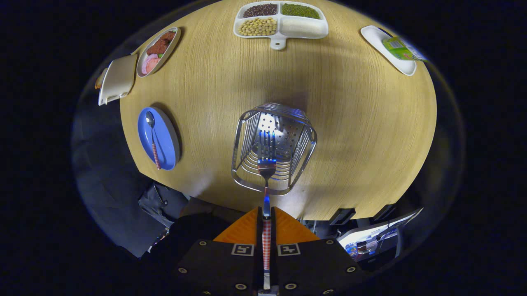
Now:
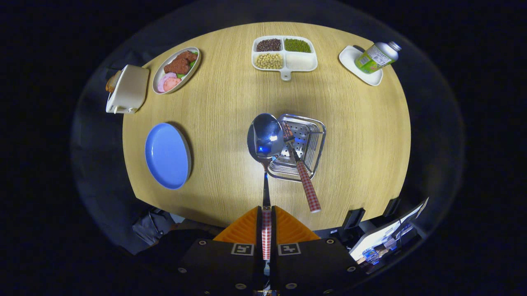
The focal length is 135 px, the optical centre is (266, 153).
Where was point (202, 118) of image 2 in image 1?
[182, 98]
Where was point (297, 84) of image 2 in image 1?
[297, 55]
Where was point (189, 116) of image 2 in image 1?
[170, 96]
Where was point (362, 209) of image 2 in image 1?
[353, 209]
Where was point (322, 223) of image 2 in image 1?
[308, 215]
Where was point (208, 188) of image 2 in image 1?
[197, 169]
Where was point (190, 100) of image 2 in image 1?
[170, 79]
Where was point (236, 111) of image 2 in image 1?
[215, 89]
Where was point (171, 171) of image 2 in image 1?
[162, 152]
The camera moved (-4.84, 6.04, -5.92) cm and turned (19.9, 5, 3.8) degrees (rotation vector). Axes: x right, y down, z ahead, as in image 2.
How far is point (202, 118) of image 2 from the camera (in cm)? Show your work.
Same point in image 1: (182, 98)
Lens distortion: too large to triangulate
Depth by eye: about 30.1 cm
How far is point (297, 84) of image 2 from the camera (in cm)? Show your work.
Same point in image 1: (297, 55)
Lens distortion: too large to triangulate
Depth by eye: about 26.0 cm
